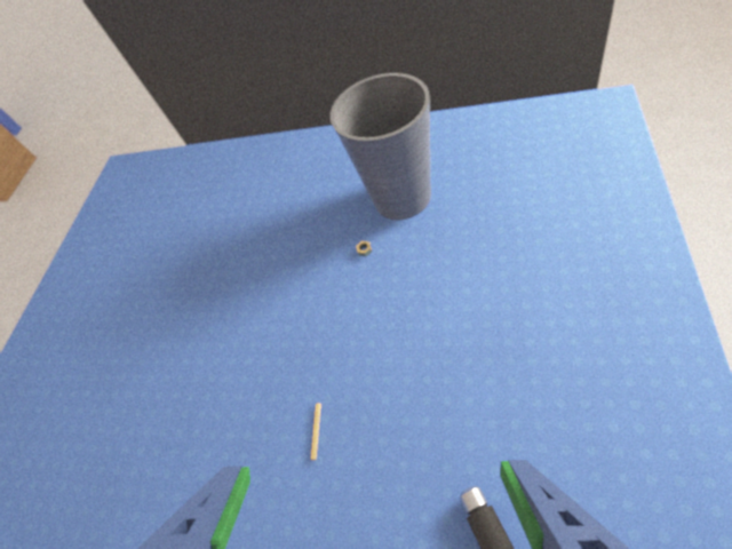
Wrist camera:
What distance is the cup located at (396, 153) from the camera at? Use a full sentence. From the viewpoint of this photo, the cup located at (396, 153) is 362 mm away.
300 mm — is the nut located at (361, 246) closer than that to the camera? (yes/no) no
Which is farther out, the plug located at (484, 520) or the point at (715, 60)? Use a full sentence. In terms of distance to the camera, between the plug located at (484, 520) and the point at (715, 60) the larger belongs to the point at (715, 60).
